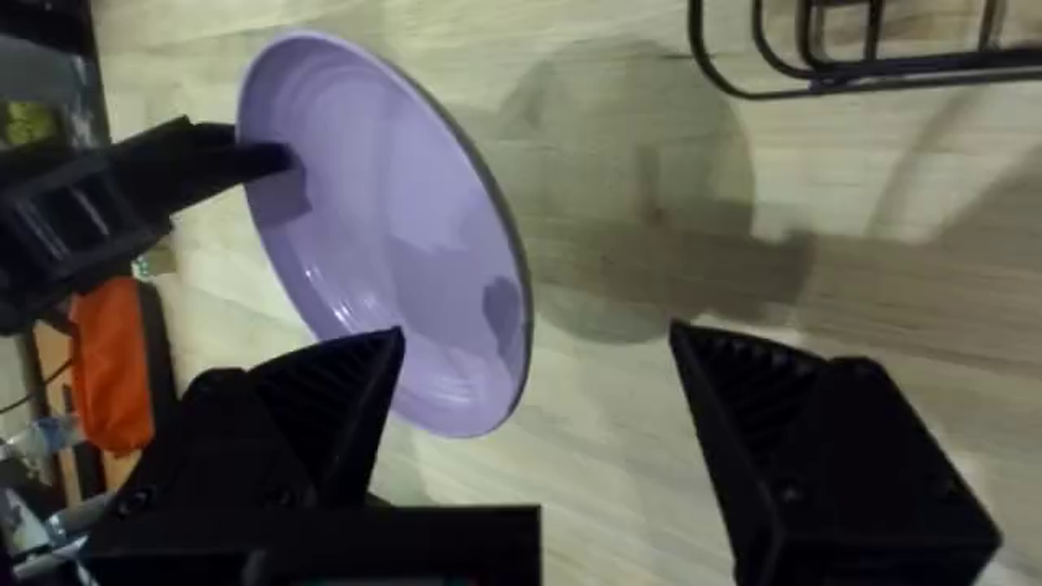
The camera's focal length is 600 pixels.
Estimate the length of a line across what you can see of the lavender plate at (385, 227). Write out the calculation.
True size ≈ 16.4 cm
Opposite edges: (267, 47), (507, 417)
Apparent size = sqrt((507 - 267)^2 + (417 - 47)^2) = 441 px
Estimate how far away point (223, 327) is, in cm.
70.1
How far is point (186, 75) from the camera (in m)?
0.63
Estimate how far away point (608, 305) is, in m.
0.37
